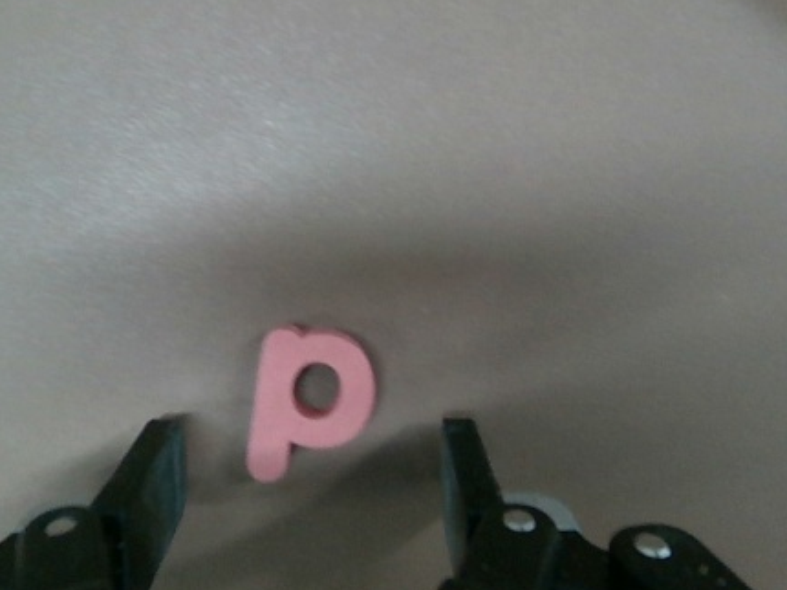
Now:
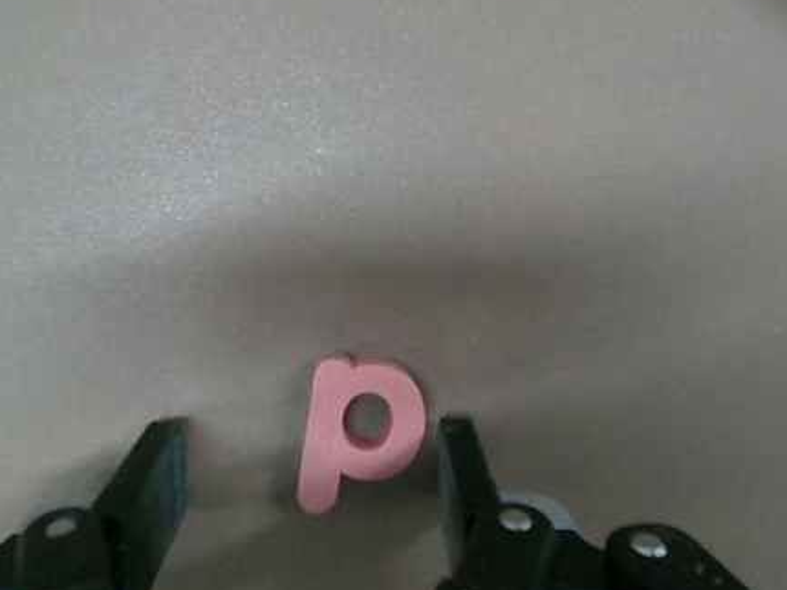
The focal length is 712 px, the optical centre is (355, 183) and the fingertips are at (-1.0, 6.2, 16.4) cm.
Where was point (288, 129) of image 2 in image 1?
[237, 101]
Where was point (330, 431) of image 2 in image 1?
[279, 400]
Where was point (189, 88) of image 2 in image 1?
[138, 62]
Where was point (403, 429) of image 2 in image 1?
[352, 399]
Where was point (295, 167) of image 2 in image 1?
[247, 141]
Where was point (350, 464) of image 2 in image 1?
[299, 433]
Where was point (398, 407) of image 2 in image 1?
[347, 377]
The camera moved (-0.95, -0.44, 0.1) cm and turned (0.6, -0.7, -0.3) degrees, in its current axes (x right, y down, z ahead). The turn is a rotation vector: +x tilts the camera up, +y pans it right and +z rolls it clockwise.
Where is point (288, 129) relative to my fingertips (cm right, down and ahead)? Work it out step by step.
Same point in image 1: (237, 101)
Lens distortion: small
Without the rotation = (237, 101) rotated by (-0.6, 0.7, 0.3) degrees = (246, 108)
Parallax in x = 246 - 288 = -42 px
Pixels from centre = 246 - 355 = -109 px
Depth = (focal length · move right - pixels from centre · move ahead) / parallax = (712 · (-0.95) - (-109) · 0.1) / (-42) = (-676.4 - (-10.9)) / (-42) = -665.5 / (-42) = 15.8 cm
Right of the camera = (x - centre x) · depth / focal length = (288 - 355) · 15.8 / 712 = -1.5 cm
Down from the camera = (y - centre y) · depth / focal length = (129 - 183) · 15.8 / 712 = -1.2 cm
From the fingertips = (right, down, depth) - fingertips = (-1.5, -1.2, 15.8) - (-1.0, 6.2, 16.4) = (-0.5, -7.4, -0.6) cm
Between the fingers? no
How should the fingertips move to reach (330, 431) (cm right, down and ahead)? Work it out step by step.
Same point in image 1: (279, 400)
Lens distortion: small
Without the rotation = (279, 400) rotated by (-0.6, 0.7, 0.3) degrees = (286, 408)
Parallax in x = 286 - 330 = -44 px
Pixels from centre = 286 - 355 = -69 px
Depth = (focal length · move right - pixels from centre · move ahead) / parallax = (712 · (-0.95) - (-69) · 0.1) / (-44) = (-676.4 - (-6.9)) / (-44) = -669.5 / (-44) = 15.2 cm
Right of the camera = (x - centre x) · depth / focal length = (330 - 355) · 15.2 / 712 = -0.5 cm
Down from the camera = (y - centre y) · depth / focal length = (431 - 183) · 15.2 / 712 = 5.3 cm
From the fingertips = (right, down, depth) - fingertips = (-0.5, 5.3, 15.2) - (-1.0, 6.2, 16.4) = (0.5, -0.9, -1.2) cm
Between the fingers? maybe
